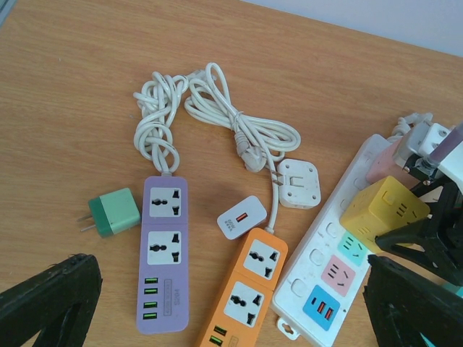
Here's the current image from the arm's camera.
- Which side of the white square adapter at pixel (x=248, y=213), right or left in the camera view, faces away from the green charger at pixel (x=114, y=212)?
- Right
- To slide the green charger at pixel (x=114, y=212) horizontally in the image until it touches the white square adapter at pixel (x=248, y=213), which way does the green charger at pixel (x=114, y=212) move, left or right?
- Right
